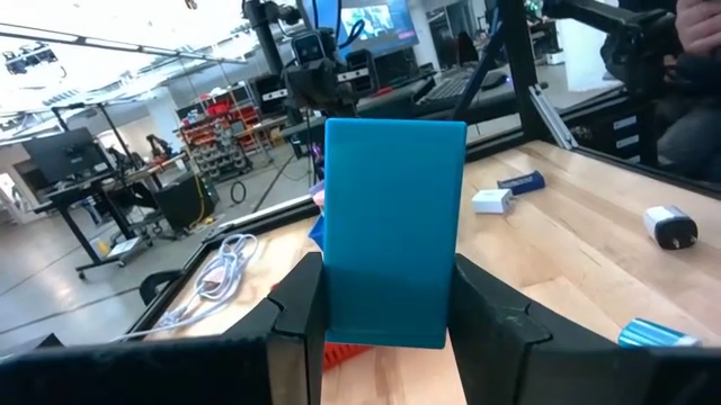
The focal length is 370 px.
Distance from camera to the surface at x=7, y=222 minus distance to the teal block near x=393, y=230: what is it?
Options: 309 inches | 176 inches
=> 176 inches
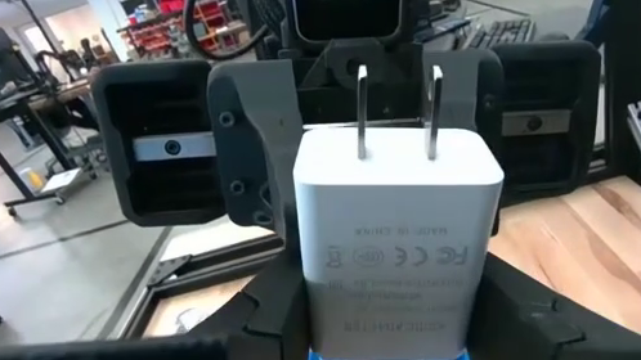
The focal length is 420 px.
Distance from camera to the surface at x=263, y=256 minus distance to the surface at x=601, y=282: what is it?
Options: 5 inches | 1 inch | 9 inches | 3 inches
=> 9 inches
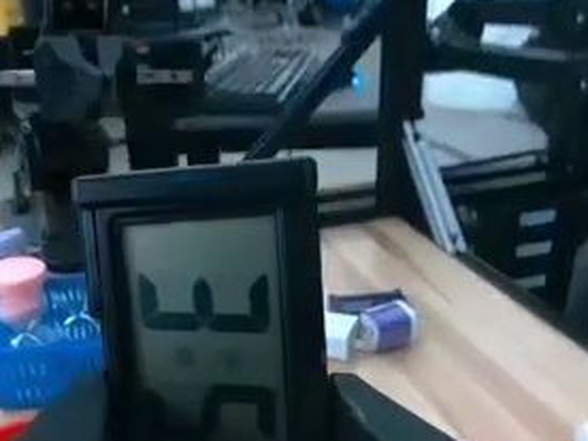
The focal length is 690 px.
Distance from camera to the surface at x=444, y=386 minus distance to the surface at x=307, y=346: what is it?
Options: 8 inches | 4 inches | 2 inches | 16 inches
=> 16 inches
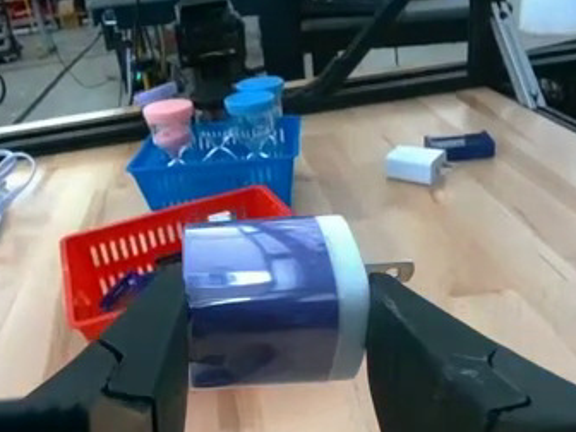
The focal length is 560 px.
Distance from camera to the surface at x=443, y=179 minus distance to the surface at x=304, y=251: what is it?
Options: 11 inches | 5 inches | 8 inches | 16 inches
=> 16 inches
